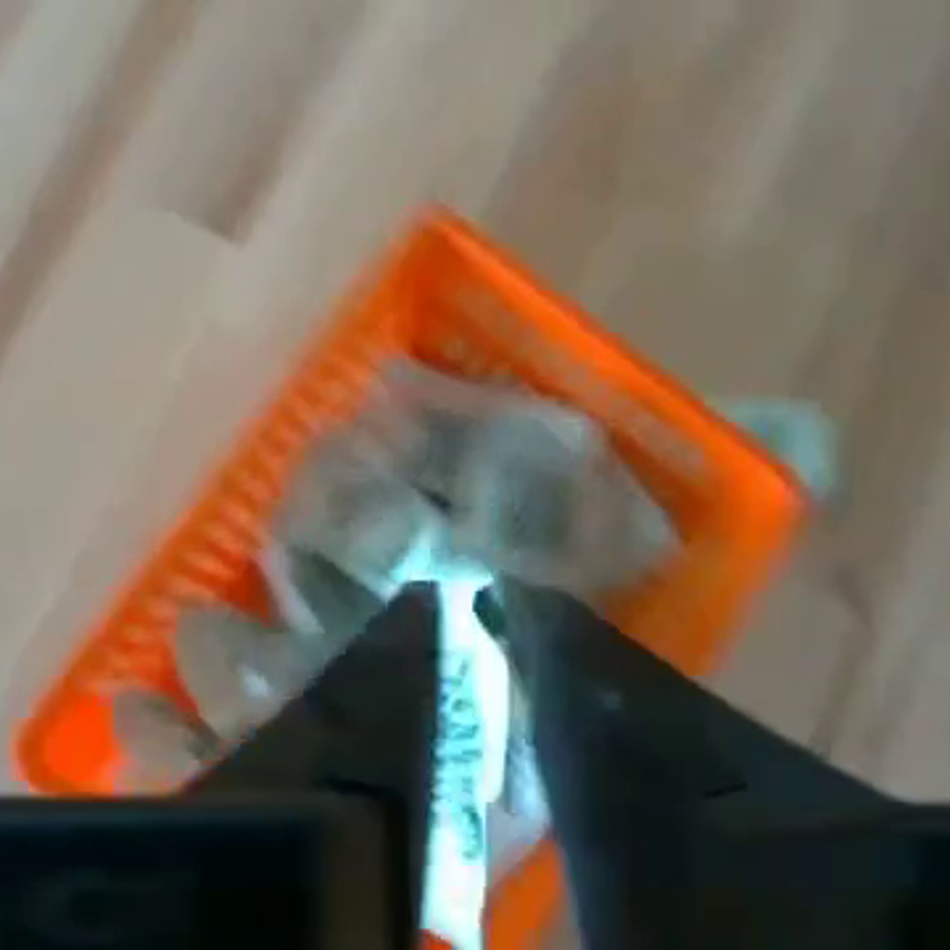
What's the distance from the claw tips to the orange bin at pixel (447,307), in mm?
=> About 127 mm.
